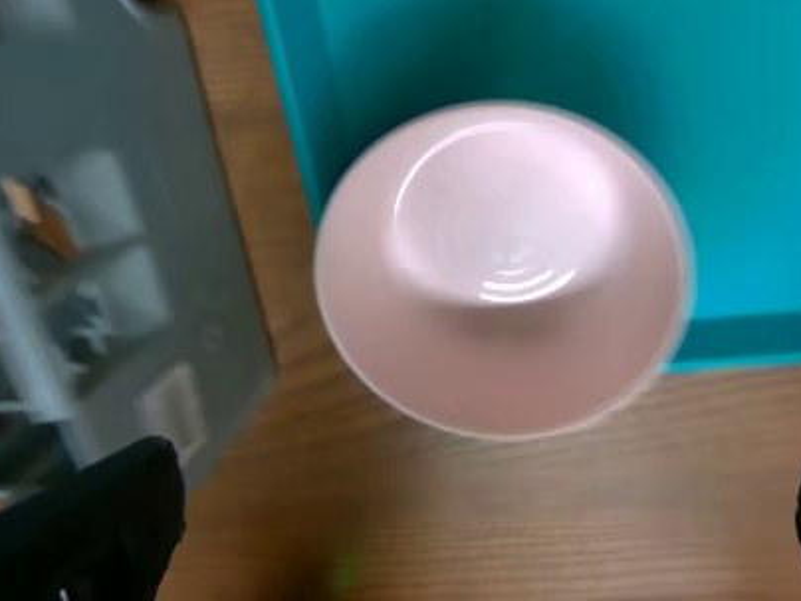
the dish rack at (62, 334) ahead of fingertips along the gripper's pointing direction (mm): 74
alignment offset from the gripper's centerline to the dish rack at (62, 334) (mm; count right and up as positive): [-116, -25]
